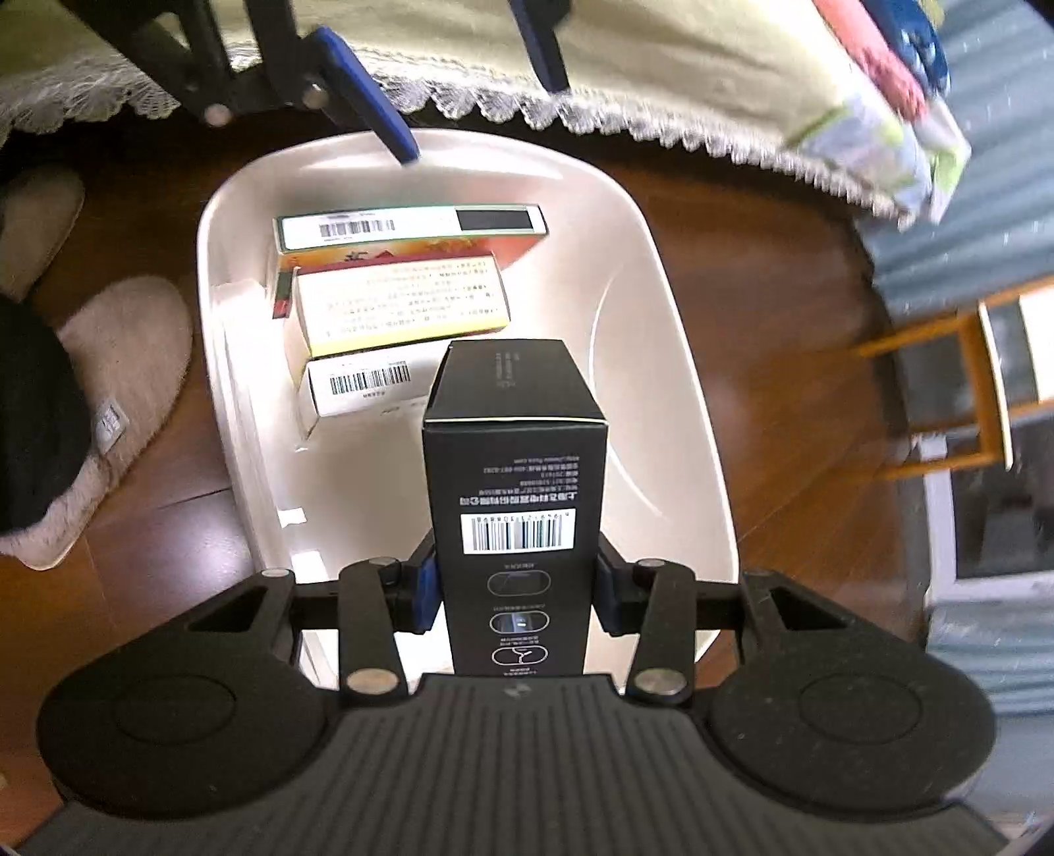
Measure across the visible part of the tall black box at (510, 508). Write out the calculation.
Physical size ~ 3.8 cm
Endpoints: (429, 508), (601, 508)
Apparent size = 601 - 429 = 172 px
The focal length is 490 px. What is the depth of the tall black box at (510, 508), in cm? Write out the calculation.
Depth = focal length * physical size / apparent size = 490 * 3.8 / 172 = 10.8 cm
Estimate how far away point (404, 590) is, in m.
0.097
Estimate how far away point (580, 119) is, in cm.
46.1
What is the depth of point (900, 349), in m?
1.238
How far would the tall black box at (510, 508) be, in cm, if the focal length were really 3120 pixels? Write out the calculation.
Depth = focal length * physical size / apparent size = 3120 * 3.8 / 172 = 68.9 cm
